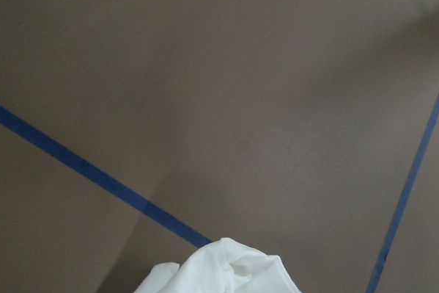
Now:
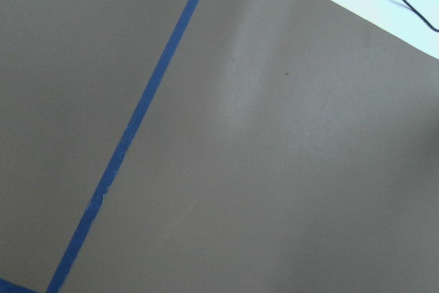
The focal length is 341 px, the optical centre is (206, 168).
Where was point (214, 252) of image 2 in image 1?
[129, 65]
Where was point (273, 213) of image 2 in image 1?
[207, 46]
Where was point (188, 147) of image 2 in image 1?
out of view
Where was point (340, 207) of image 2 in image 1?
[284, 65]
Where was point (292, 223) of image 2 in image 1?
[227, 63]
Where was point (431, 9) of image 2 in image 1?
out of view
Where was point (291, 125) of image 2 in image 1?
out of view
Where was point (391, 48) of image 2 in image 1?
out of view
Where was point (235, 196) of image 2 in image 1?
[168, 15]
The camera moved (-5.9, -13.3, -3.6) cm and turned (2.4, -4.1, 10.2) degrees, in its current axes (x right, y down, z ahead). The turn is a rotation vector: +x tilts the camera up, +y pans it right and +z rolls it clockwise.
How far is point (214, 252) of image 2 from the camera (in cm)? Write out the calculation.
In image 1: (129, 65)
Lens distortion: small
Without the rotation = (129, 65) rotated by (-2.4, 4.1, -10.2) degrees = (140, 94)
Disparity in y = 94 - 252 = -158 px
Pixels from centre = 94 - 168 = -74 px
Depth = (focal length * move down - pixels from centre * move ahead) / disparity = (341 * (-13.3) - (-74) * (-3.6)) / (-158) = (-4535.3 - 266.4) / (-158) = -4801.7 / (-158) = 30.4 cm
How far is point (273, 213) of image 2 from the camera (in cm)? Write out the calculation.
In image 1: (207, 46)
Lens distortion: small
Without the rotation = (207, 46) rotated by (-2.4, 4.1, -10.2) degrees = (211, 61)
Disparity in y = 61 - 213 = -152 px
Pixels from centre = 61 - 168 = -107 px
Depth = (focal length * move down - pixels from centre * move ahead) / disparity = (341 * (-13.3) - (-107) * (-3.6)) / (-152) = (-4535.3 - 385.2) / (-152) = -4920.5 / (-152) = 32.4 cm
